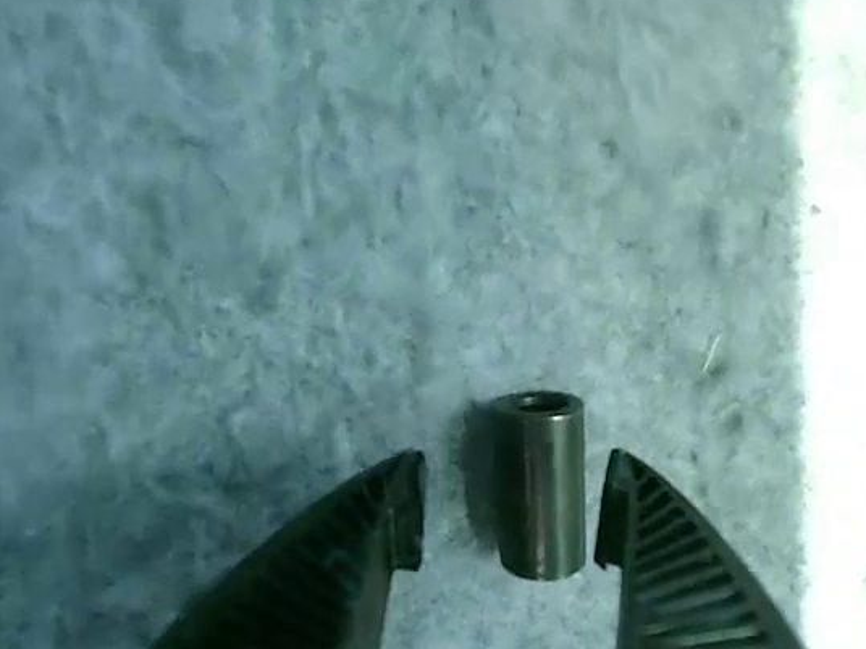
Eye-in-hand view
Can you estimate how wide the short black cylindrical sleeve at pixel <543, 486> actually is in centimeters? Number only. 1.8
In this picture, how far from the camera is the short black cylindrical sleeve at pixel <543, 486> in centimeters? Number only. 14.3
How big is the short black cylindrical sleeve at pixel <543, 486> along its longest side in centimeters? Number only. 3.8
